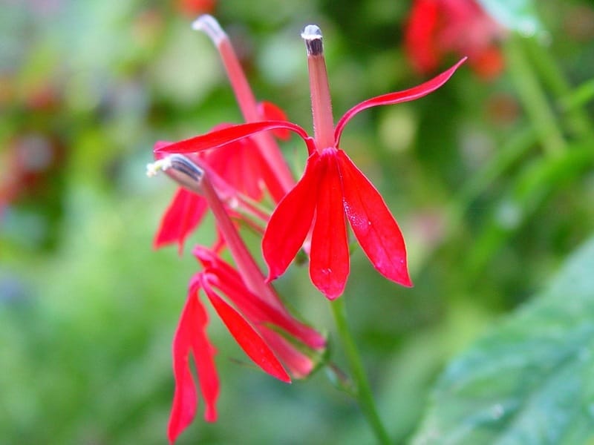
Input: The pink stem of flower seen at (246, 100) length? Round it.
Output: It's about 3 cm long.
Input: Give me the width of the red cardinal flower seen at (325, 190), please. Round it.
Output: The red cardinal flower seen at (325, 190): about 4 cm.
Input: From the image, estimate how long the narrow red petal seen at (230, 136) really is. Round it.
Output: Roughly 2 cm at its longest.
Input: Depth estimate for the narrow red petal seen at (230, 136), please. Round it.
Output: Approximately 15 cm.
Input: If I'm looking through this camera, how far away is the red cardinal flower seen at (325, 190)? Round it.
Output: About 15 cm from the camera.
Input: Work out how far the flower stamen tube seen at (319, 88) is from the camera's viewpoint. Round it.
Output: Estimated at 16 cm.
